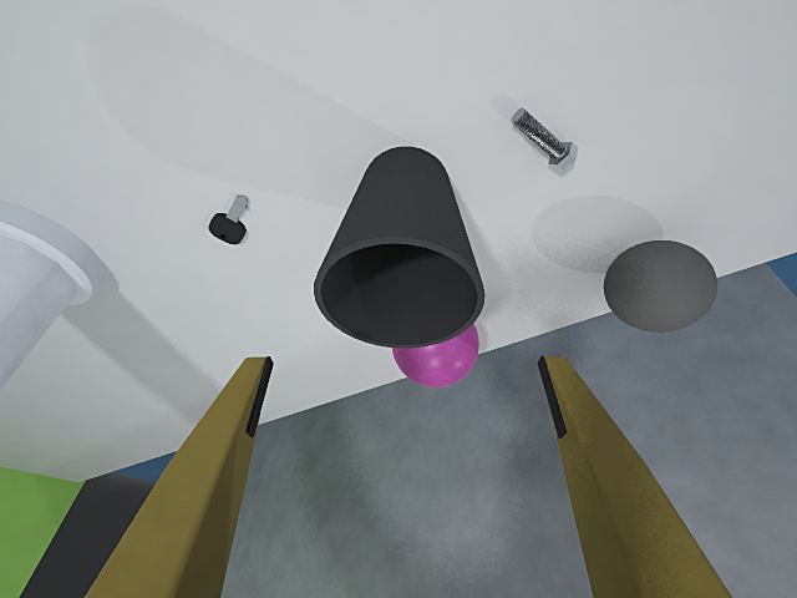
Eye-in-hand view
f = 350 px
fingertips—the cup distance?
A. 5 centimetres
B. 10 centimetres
B
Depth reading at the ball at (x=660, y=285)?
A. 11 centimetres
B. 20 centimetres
B
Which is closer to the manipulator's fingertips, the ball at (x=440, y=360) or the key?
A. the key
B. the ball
B
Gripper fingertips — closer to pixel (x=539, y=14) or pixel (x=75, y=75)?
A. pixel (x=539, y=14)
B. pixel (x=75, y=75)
A
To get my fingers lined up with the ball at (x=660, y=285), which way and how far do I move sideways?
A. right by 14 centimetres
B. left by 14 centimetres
A
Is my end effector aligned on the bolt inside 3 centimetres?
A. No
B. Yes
A
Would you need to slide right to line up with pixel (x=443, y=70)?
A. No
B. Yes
B
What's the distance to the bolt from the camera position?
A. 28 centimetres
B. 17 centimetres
B
